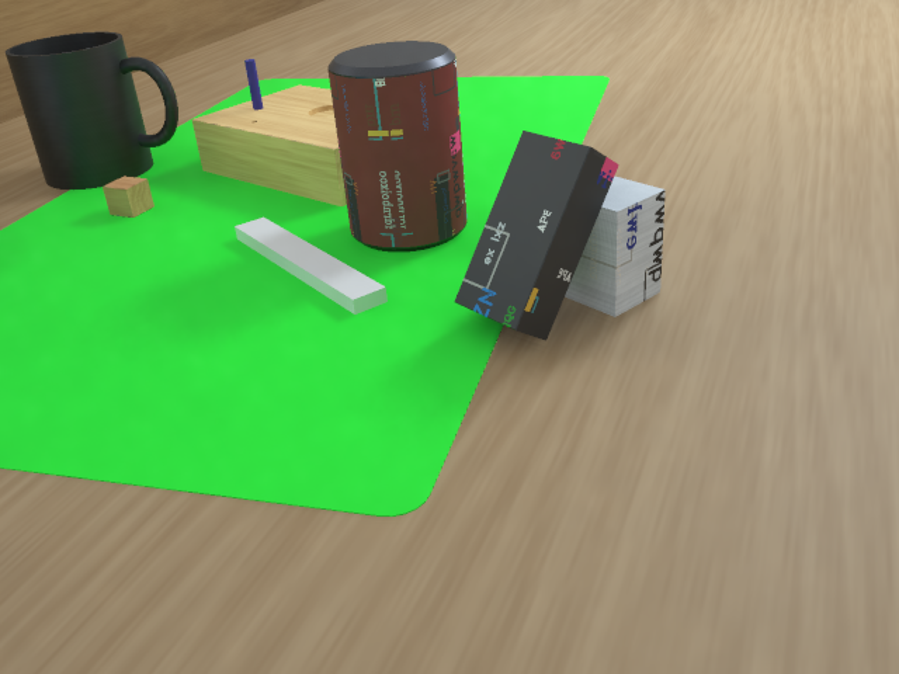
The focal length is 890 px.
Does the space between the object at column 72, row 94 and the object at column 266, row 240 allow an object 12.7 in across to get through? Nope
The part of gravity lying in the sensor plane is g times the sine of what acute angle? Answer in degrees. 60°
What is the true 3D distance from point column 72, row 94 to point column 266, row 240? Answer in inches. 9.0 in
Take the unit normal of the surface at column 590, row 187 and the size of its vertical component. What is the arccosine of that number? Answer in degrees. 90°
